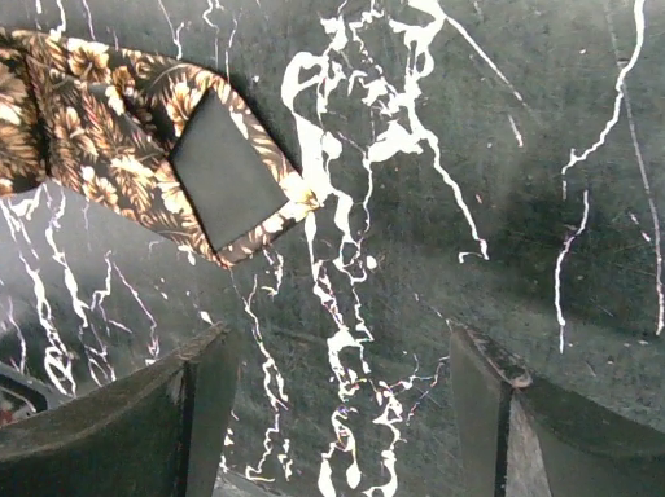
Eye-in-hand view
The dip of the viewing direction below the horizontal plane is 51°.
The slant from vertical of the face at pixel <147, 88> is 82°.
